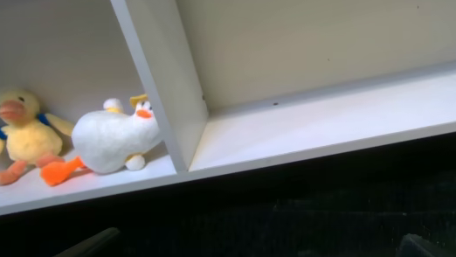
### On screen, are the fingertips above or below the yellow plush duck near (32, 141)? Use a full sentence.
The fingertips appear below the yellow plush duck near (32, 141) in the photo.

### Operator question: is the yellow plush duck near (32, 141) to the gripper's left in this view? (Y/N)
Y

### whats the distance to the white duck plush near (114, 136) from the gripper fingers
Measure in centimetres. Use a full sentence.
Measured from the fingertips, the white duck plush near (114, 136) is 29.3 centimetres away.

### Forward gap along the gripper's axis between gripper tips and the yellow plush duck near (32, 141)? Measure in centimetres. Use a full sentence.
Measured along the approach axis, the fingertips are short of the yellow plush duck near (32, 141) by 28.1 centimetres.

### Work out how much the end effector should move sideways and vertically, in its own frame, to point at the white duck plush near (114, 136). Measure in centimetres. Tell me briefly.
You'd move 17.6 centimetres left and 7.3 centimetres down.

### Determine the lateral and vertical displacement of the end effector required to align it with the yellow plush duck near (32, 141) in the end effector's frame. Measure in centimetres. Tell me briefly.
Shift 33.1 centimetres left and 10.9 centimetres down.

